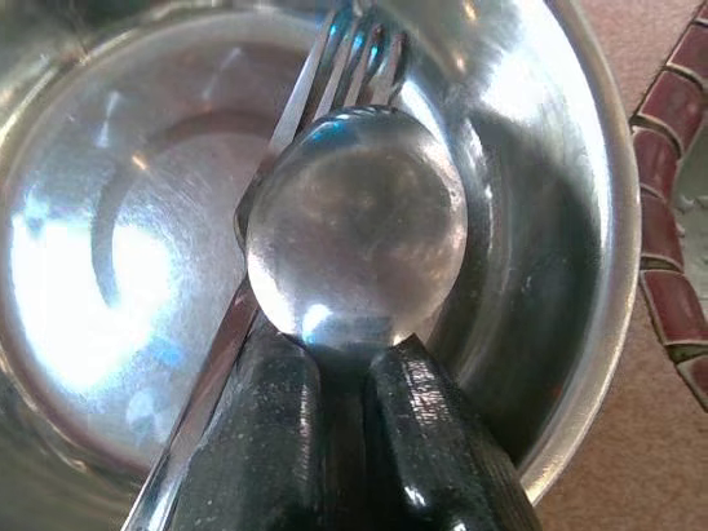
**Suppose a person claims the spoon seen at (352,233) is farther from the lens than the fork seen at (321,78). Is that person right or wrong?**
wrong

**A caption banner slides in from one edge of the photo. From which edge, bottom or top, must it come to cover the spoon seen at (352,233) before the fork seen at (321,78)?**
bottom

